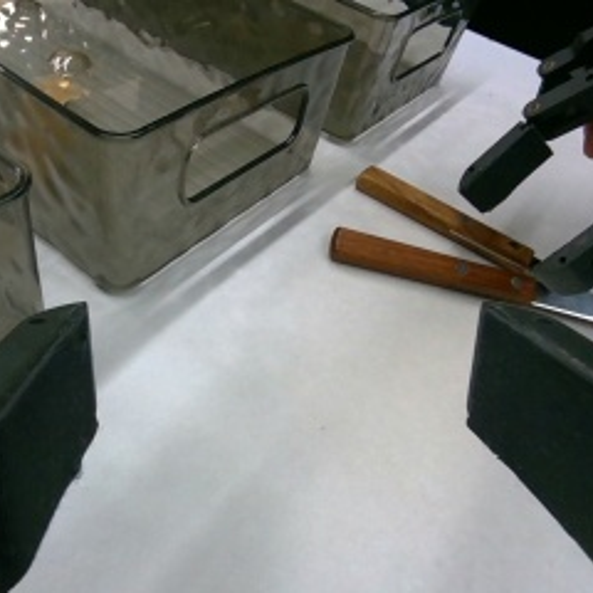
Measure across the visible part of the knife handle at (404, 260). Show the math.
Actual size ≈ 9.9 cm
Endpoints: (331, 242), (535, 293)
Size in pixels = √((535 − 331)² + (293 − 242)²) = 210 px
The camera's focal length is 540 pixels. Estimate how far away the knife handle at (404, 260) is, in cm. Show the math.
Depth = focal length × actual size ÷ size in pixels = 540 × 9.9 ÷ 210 = 25.5 cm
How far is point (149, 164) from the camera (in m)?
0.18
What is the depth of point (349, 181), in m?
0.31
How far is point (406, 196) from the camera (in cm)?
28.6
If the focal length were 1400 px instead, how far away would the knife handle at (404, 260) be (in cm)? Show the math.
Depth = focal length × actual size ÷ size in pixels = 1400 × 9.9 ÷ 210 = 66.0 cm
